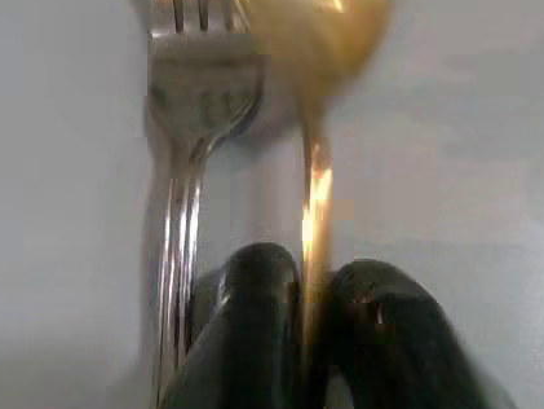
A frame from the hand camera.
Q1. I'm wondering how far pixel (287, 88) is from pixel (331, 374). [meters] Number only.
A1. 0.060

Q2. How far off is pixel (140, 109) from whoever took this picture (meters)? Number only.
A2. 0.112

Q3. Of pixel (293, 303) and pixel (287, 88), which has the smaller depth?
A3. pixel (293, 303)

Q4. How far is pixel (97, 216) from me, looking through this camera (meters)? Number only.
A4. 0.107

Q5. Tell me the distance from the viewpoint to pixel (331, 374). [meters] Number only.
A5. 0.096

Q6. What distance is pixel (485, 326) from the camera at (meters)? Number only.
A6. 0.100

